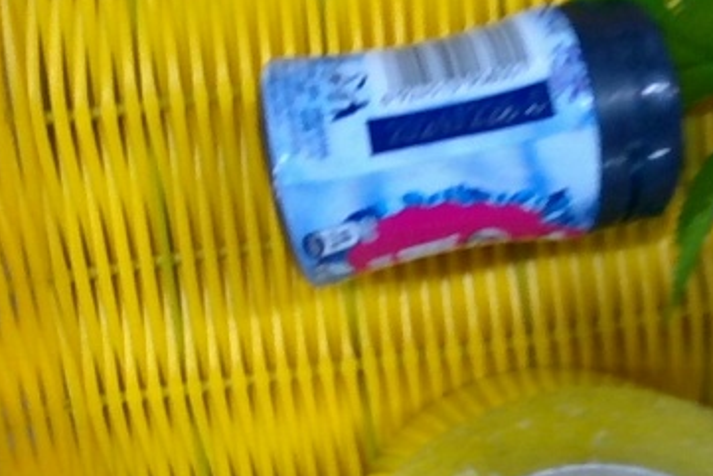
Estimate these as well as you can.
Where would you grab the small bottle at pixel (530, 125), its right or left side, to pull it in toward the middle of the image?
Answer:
left
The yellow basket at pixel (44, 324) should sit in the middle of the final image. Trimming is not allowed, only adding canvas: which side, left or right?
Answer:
left
